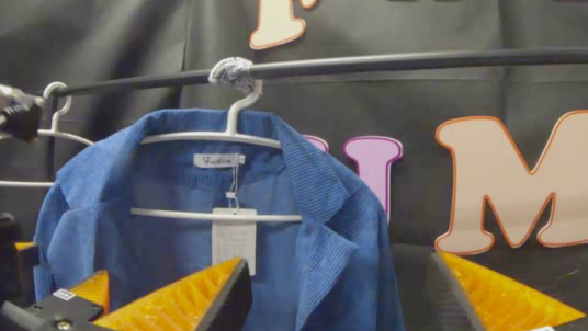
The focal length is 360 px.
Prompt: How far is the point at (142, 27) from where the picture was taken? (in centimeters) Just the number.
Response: 81.3

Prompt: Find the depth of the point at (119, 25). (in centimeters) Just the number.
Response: 75.3

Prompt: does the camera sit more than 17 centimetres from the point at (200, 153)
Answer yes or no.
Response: Yes.

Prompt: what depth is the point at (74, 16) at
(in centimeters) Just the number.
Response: 64.9

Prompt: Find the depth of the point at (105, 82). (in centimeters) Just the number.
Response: 42.8

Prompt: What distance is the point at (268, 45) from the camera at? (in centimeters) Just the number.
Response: 83.1

